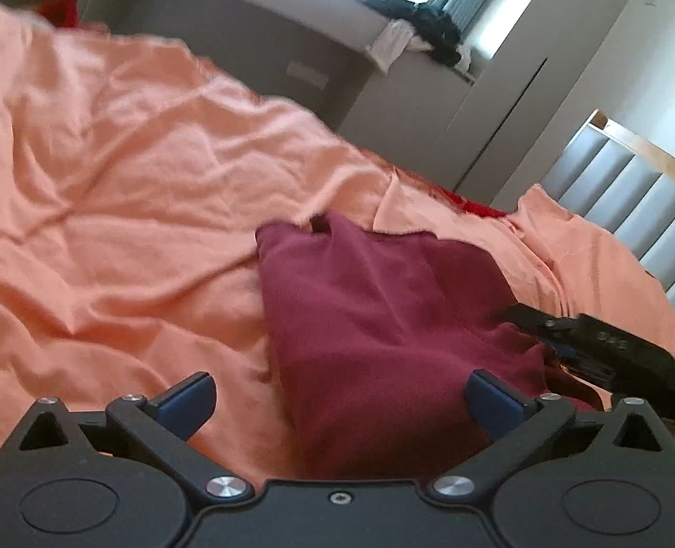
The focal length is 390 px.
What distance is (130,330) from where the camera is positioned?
0.598 ft

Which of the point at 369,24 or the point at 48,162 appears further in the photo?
the point at 369,24

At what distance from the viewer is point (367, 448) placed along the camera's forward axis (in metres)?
0.129

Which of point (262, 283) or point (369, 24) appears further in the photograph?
point (369, 24)

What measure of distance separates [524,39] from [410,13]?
0.595 metres

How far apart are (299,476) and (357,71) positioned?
6.175 feet

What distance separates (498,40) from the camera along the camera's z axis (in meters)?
1.533

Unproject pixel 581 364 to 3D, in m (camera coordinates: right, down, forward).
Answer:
(0.170, 0.062, 0.227)

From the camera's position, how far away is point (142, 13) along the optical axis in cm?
147.9

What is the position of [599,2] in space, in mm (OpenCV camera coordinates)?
(1408, -1487, 1340)

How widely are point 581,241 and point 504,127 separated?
127.8 centimetres

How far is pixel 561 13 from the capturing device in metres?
1.401

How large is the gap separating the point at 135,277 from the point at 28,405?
0.422 feet

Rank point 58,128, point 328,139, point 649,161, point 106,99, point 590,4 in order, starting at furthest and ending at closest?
1. point 590,4
2. point 649,161
3. point 328,139
4. point 106,99
5. point 58,128

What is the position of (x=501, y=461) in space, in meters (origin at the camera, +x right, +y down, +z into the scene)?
(0.031, 0.036, 0.064)

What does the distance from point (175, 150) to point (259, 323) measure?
0.788 ft

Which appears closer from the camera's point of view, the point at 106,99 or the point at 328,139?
the point at 106,99

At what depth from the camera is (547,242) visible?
29.89 inches

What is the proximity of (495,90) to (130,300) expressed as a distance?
6.350ft

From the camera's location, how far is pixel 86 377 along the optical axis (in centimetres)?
14.4

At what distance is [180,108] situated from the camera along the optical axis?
0.422 metres

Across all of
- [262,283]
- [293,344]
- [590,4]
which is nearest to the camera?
[293,344]

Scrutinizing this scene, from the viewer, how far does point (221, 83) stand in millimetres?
571
